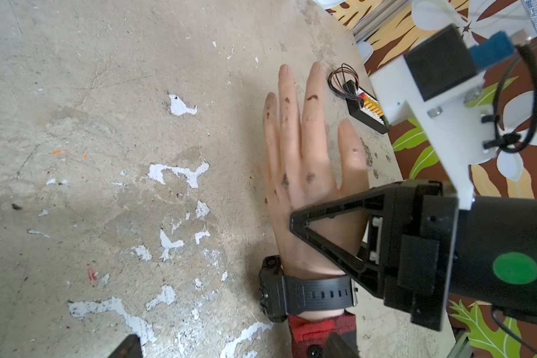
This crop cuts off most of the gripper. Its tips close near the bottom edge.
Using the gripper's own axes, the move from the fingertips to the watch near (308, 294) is 6cm to the right, 6cm down and 8cm forward.
